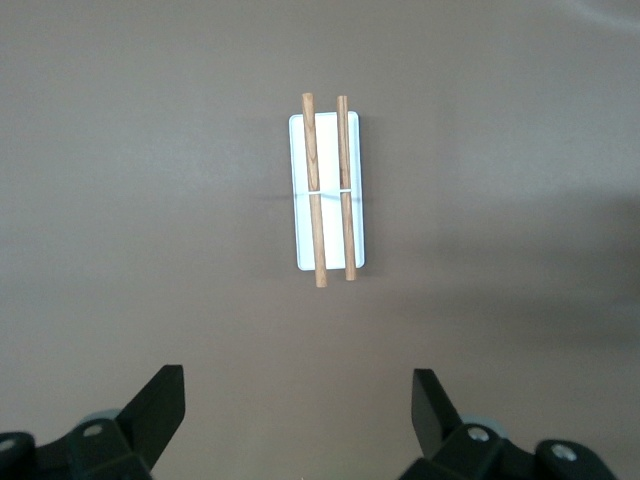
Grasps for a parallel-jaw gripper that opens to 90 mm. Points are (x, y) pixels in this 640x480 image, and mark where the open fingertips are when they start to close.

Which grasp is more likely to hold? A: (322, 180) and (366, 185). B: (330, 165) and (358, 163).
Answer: B

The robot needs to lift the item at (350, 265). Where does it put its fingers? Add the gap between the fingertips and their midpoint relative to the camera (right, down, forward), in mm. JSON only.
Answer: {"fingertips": [[331, 191], [357, 190]], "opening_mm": 35, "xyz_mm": [30, -74, 540]}

